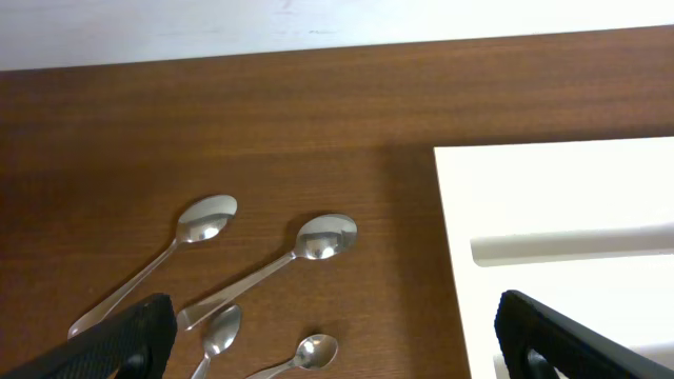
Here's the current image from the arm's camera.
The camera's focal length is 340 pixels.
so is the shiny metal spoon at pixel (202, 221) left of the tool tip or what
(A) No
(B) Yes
(B) Yes
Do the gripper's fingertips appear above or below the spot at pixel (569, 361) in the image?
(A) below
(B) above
(B) above
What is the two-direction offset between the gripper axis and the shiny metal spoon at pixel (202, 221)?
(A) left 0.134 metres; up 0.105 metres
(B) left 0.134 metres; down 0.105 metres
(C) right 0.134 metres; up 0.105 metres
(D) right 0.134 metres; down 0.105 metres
(B) left 0.134 metres; down 0.105 metres
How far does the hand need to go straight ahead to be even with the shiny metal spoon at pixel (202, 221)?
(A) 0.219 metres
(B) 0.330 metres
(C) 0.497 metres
(A) 0.219 metres
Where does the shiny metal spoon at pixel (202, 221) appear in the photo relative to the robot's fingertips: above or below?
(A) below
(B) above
(B) above
